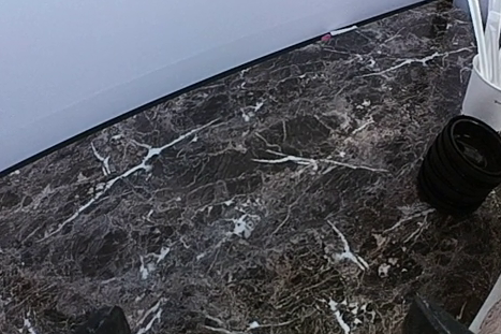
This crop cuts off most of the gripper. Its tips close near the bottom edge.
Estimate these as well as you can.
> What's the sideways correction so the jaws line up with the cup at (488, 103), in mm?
From here, 286 mm right.
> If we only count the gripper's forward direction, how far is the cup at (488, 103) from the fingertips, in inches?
Approximately 13 in.
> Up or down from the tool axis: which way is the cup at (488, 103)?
The gripper should go down.
